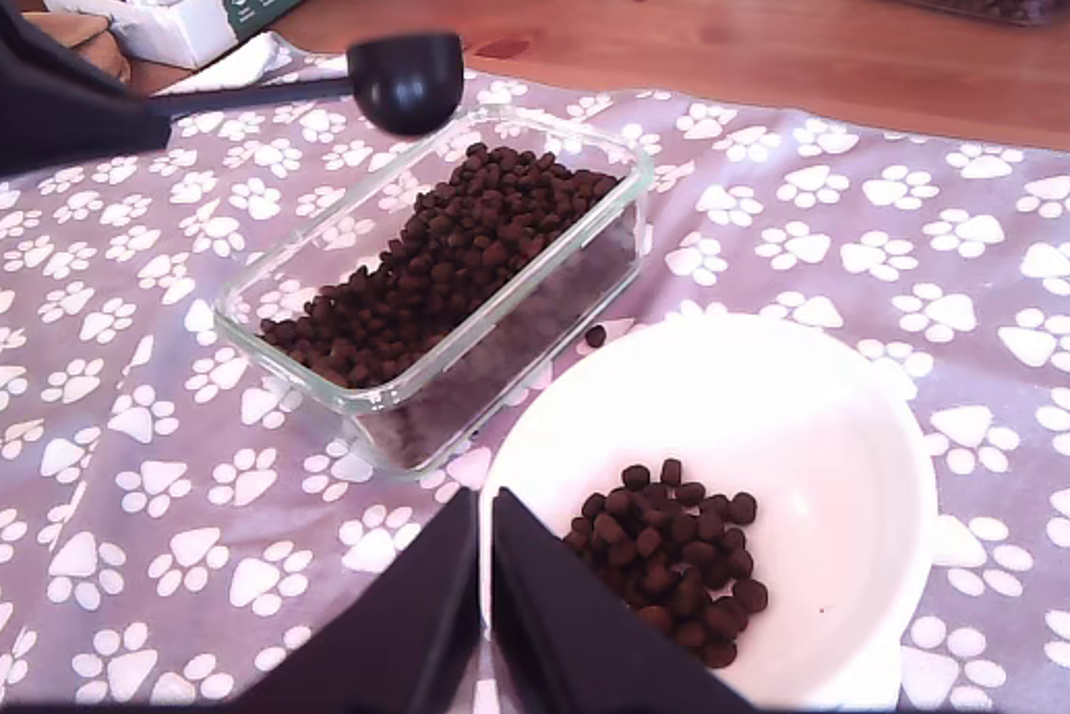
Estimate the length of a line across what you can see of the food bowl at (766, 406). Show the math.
Physical size ≈ 12.5 cm
Edge pixels: (565, 374), (917, 599)
Apparent size = √((917 - 565)² + (599 - 374)²) = 418 px
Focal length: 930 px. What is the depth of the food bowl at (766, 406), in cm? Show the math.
Depth = focal length · physical size / apparent size = 930 · 12.5 / 418 = 27.8 cm
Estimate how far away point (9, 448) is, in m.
0.454
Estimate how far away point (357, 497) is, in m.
0.382
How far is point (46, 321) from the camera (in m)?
0.529
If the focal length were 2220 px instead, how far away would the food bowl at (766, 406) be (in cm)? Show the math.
Depth = focal length · physical size / apparent size = 2220 · 12.5 / 418 = 66.4 cm
